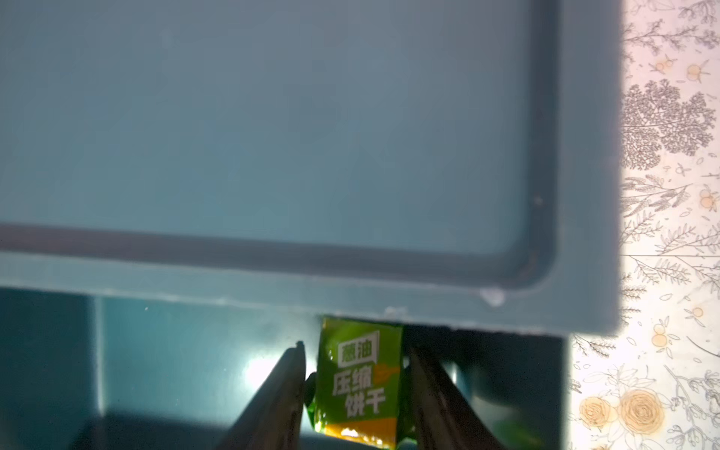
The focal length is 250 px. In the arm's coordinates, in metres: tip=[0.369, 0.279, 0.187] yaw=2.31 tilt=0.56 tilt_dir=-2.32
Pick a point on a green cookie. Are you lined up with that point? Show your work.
Green cookie: at (358, 378)
Spot straight below the gripper: (356, 365)
Error right in the picture ≈ 0.001 m
Error up in the picture ≈ 0.001 m
Picture right, in the arm's axes = (cos(yaw), sin(yaw)) = (cos(2.31), sin(2.31)) = (-0.674, 0.739)
Picture up, in the arm's axes = (-sin(yaw), cos(yaw)) = (-0.739, -0.674)
Move = error right × picture right + error up × picture up = 0.001 × (-0.674, 0.739) + 0.001 × (-0.739, -0.674) = (-0.001, 0.000) m
Goal = tip + move = (0.369, 0.279) + (-0.001, 0.000) = (0.368, 0.279) m
Length of the move = √((-0.001)² + 0.000²) = 0.001 m
Lined up (within 0.02 m)? 0.001 < 0.02, so yes
